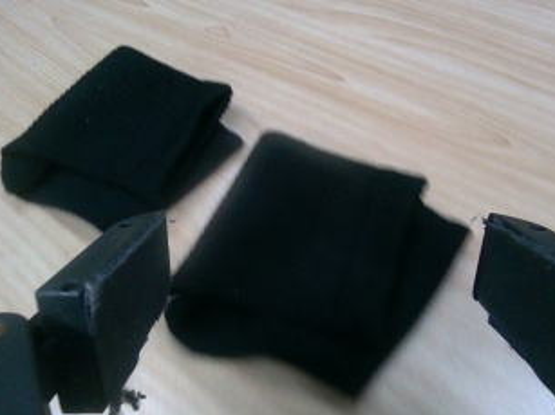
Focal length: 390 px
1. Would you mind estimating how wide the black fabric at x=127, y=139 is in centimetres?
9.5 cm
